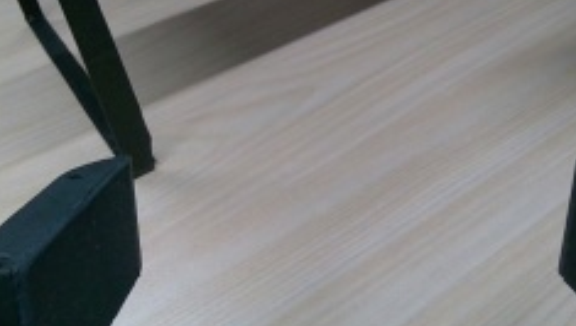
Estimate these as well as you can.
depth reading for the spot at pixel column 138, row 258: 10.9 centimetres
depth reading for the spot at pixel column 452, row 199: 28.6 centimetres
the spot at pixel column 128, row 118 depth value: 29.1 centimetres
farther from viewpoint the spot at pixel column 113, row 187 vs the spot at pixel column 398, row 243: the spot at pixel column 398, row 243
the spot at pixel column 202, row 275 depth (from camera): 26.8 centimetres
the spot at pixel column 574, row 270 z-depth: 10.1 centimetres
